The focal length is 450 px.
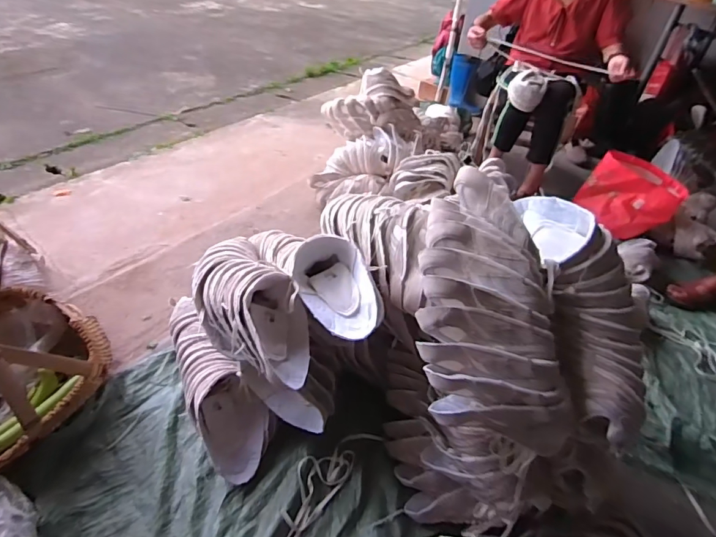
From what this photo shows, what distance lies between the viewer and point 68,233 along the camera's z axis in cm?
164.1

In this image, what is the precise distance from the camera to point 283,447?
102.2 centimetres

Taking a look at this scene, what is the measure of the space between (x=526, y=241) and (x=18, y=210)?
1888 millimetres

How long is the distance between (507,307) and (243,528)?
0.661 metres

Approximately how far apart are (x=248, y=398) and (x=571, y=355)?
2.213ft

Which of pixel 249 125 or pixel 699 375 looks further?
pixel 249 125

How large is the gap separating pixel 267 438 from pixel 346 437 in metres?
0.187

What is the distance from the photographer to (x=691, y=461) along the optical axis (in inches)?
45.23

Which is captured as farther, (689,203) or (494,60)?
(494,60)

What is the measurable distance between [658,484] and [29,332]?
156.3 centimetres

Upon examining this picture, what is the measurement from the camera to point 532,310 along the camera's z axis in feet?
2.434

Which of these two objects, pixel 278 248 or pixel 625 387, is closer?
pixel 625 387

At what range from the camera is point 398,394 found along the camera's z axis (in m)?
1.049

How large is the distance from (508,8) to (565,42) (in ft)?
0.988

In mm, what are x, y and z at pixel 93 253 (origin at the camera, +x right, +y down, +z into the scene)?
(-959, -54, 1583)

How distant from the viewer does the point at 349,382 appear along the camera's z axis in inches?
43.55

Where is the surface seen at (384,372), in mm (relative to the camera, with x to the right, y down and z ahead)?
(61, 250, 1081)

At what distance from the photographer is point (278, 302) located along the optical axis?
3.021ft

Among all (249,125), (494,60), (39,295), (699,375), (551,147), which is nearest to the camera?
(39,295)

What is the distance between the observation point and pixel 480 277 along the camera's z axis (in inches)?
30.04

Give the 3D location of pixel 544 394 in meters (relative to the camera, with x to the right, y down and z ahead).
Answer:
(0.288, 0.195, 0.712)

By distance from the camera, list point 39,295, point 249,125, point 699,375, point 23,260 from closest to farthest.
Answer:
point 39,295 → point 23,260 → point 699,375 → point 249,125

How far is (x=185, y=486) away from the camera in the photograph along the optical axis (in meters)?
0.937
